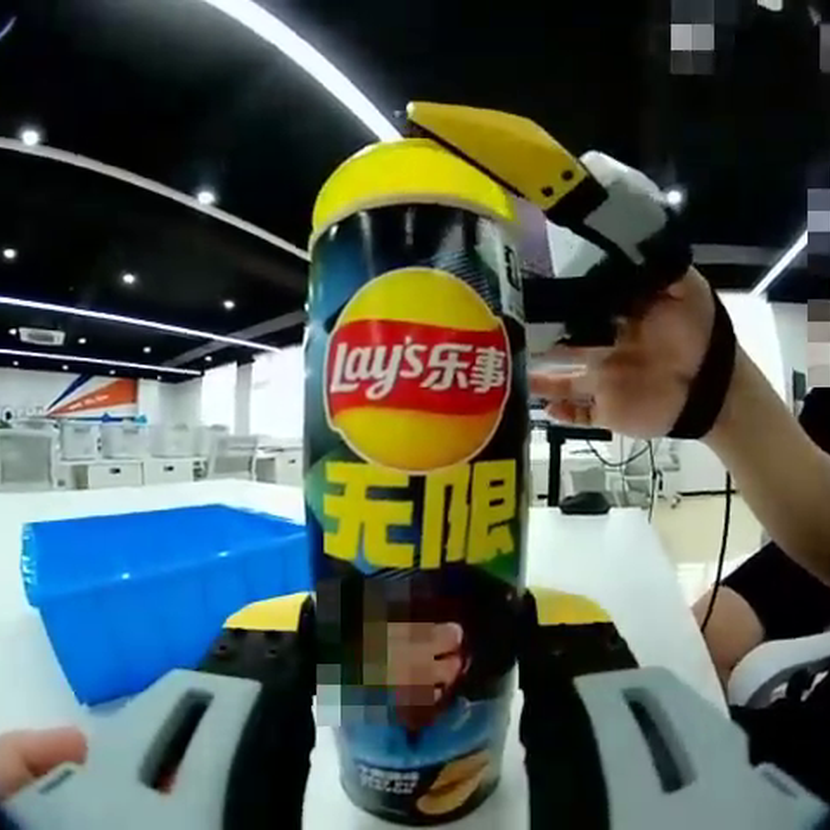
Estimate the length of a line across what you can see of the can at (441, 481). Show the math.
True span: about 4.9 cm
Edges: (305, 481), (526, 481)
Apparent span = 526 - 305 = 221 px
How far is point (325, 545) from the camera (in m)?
0.074
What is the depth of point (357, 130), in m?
1.893
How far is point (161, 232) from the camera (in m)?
2.543
